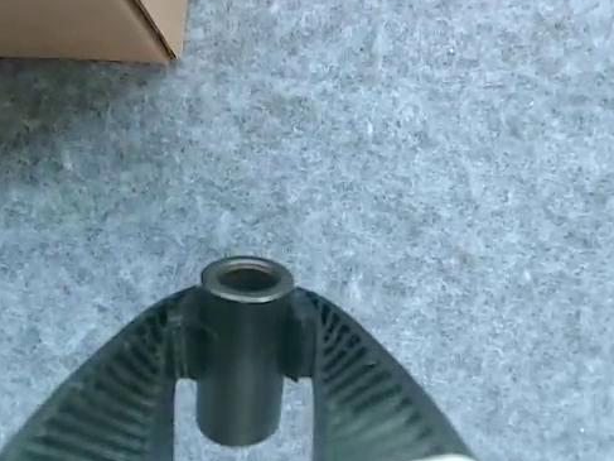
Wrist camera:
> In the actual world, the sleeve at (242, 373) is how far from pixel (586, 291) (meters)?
Approx. 0.108 m.
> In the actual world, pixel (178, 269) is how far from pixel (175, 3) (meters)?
Approx. 0.080 m.
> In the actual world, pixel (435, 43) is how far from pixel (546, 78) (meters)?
Approx. 0.035 m.
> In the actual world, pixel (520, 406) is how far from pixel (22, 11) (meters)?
Approx. 0.170 m.
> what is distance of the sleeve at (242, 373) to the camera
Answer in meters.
Approx. 0.117 m.
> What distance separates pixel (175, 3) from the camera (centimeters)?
Approx. 16.8 cm.
